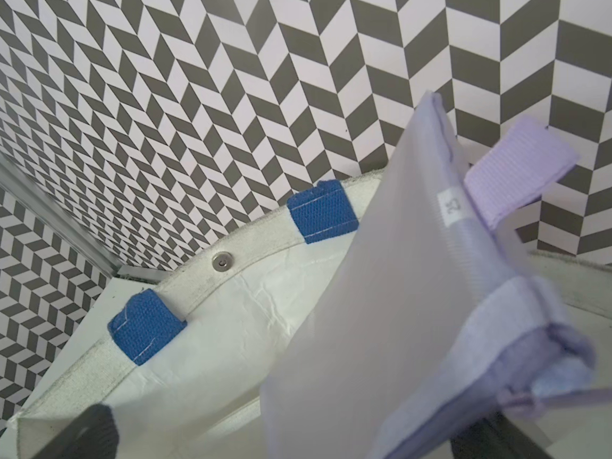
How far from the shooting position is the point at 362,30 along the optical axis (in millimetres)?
212

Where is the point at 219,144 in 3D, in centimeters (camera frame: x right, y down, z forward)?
(-8.1, -7.3, 31.9)

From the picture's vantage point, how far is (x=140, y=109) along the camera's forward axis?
318 millimetres

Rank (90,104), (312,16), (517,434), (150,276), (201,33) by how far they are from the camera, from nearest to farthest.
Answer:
(517,434) < (312,16) < (201,33) < (90,104) < (150,276)

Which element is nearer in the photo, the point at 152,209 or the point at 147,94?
the point at 147,94

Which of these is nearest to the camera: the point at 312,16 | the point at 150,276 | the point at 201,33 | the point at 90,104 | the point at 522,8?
the point at 522,8

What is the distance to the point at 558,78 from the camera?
207 mm

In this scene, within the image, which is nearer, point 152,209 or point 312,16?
point 312,16

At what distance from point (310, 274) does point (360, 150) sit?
0.098 meters

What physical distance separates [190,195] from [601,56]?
34.6 cm

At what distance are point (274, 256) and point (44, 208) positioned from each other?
547 mm

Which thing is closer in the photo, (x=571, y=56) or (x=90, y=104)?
(x=571, y=56)

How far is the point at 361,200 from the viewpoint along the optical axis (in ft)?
0.742

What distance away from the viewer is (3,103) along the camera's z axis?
15.17 inches

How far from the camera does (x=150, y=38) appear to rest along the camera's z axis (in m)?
0.254

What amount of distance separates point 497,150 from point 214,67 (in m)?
0.217

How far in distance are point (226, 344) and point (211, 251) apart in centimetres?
6.9

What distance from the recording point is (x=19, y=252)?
0.552 metres

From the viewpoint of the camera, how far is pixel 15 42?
29.9 centimetres

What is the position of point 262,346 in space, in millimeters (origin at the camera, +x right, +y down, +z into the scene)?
(-34, 81, 267)

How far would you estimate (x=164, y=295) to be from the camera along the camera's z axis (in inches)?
8.82

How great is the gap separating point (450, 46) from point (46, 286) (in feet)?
2.316

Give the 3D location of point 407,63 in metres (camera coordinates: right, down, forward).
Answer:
(0.059, -0.093, 0.220)
